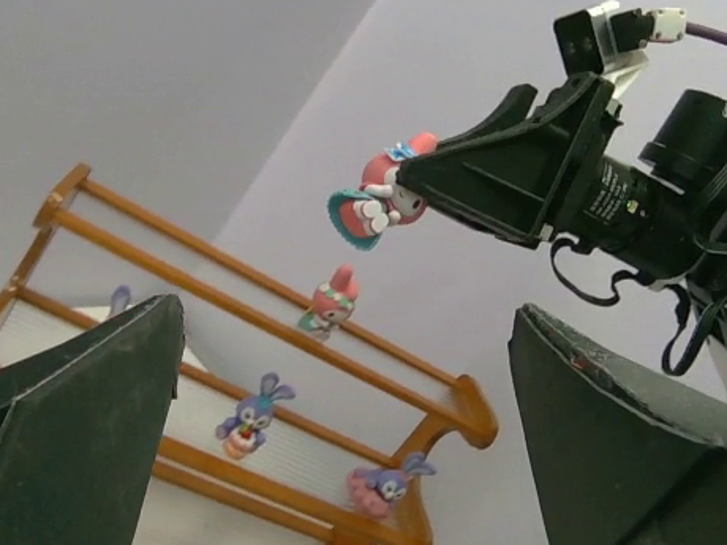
In this photo, does the point at (293, 79) lie less than 60 centimeters from the point the shot was taken from? -> no
camera to the point at (33, 60) distance pls -> 64.3 centimeters
What's the distance to the point at (100, 378) from the camera position? -> 10.4 centimeters
